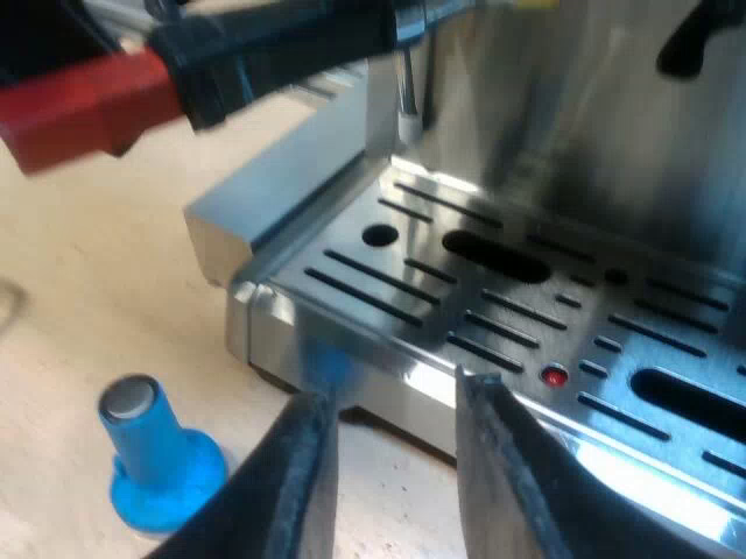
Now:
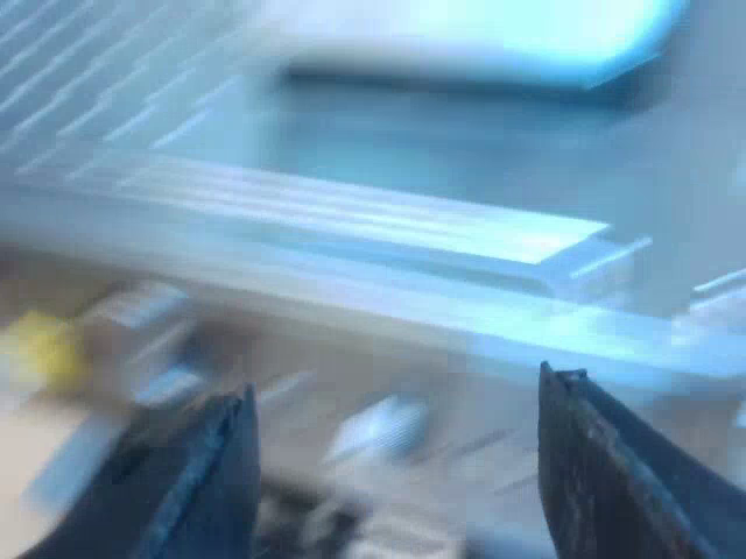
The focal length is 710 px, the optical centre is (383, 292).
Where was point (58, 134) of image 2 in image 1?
out of view
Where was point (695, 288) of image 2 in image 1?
out of view
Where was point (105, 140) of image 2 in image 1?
out of view
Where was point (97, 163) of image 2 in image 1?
out of view
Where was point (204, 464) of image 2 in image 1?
on the gripper
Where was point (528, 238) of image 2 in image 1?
out of view
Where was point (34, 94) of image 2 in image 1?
out of view
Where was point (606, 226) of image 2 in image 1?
out of view
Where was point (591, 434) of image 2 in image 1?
on the gripper
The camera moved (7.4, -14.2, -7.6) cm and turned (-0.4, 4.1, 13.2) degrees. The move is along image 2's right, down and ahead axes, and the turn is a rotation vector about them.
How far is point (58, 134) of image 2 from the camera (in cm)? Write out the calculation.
Match in image 1: out of view, so can't triangulate
Estimated depth ≈ 75.5 cm
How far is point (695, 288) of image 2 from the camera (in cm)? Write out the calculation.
Match in image 1: out of view, so can't triangulate
Estimated depth ≈ 51.3 cm
